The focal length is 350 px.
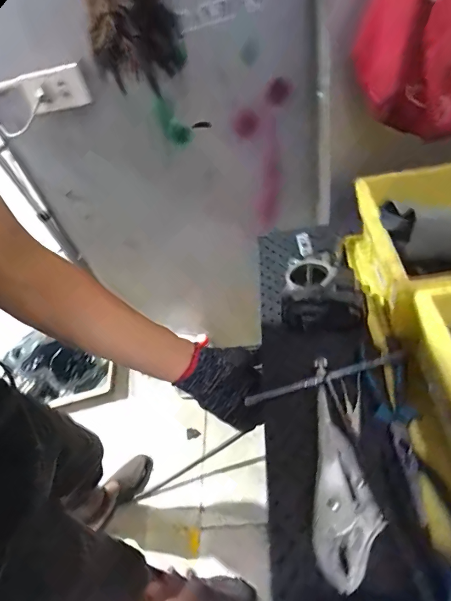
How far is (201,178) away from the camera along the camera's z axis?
868 millimetres

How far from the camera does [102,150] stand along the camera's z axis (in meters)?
0.887

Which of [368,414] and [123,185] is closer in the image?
[368,414]

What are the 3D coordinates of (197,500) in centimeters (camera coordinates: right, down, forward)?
(-8.6, 62.1, 109.7)

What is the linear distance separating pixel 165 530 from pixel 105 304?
930mm

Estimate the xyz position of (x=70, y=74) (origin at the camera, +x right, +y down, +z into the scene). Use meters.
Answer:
(-0.276, -0.404, 0.632)

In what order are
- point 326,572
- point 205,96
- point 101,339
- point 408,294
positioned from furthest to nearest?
point 205,96 → point 101,339 → point 408,294 → point 326,572

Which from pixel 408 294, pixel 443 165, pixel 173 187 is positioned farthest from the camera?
pixel 173 187

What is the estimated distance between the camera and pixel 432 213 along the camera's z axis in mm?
380

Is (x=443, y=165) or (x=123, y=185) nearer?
(x=443, y=165)

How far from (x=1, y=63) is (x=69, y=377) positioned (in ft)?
3.478

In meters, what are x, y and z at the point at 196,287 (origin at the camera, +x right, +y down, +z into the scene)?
(-0.088, -0.038, 1.066)

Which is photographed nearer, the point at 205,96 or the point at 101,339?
the point at 101,339

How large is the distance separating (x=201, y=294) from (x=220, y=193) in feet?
1.047

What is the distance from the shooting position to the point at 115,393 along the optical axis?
136.4cm

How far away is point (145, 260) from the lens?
107.8cm

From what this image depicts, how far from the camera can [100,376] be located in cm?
139.7

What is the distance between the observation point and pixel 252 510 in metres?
1.036

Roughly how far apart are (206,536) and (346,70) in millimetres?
1151

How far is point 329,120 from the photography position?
563 mm

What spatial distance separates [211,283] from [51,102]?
22.52 inches

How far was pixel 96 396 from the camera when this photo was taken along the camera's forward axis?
135.1cm

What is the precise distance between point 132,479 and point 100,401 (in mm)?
333
